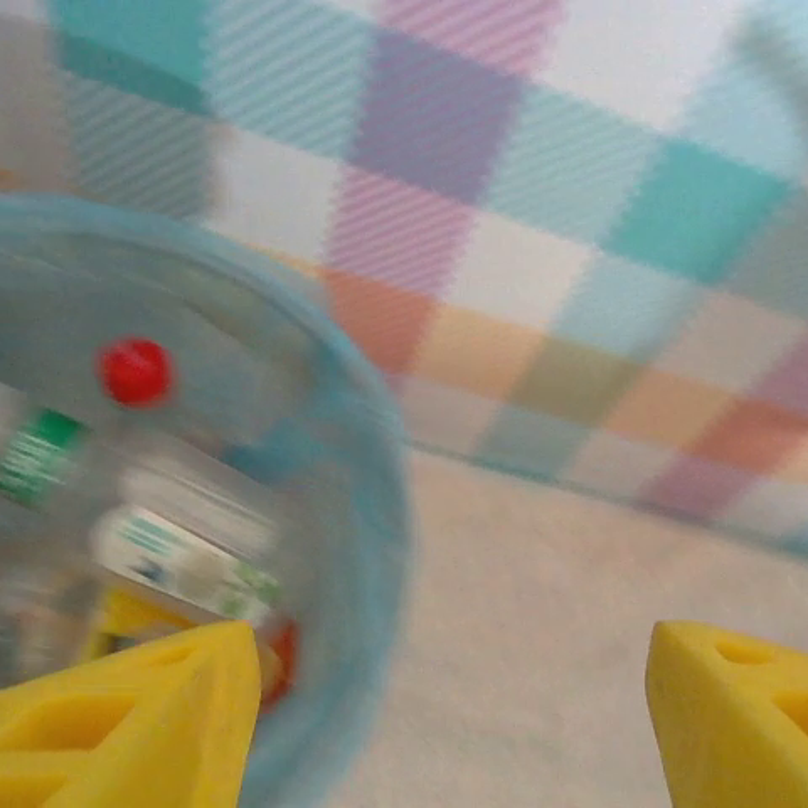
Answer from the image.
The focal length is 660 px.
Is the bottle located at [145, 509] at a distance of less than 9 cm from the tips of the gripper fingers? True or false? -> false
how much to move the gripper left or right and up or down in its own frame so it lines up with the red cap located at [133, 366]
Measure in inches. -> Aligning the claw with the red cap located at [133, 366] in the tool frame takes 5.6 in left and 1.6 in down.
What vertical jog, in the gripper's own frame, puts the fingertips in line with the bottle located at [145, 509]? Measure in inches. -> For the arm to point straight at the bottle located at [145, 509], its up/down shift in the gripper frame is 3.3 in down.
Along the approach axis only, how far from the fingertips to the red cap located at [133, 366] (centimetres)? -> The red cap located at [133, 366] is 20.8 cm ahead.
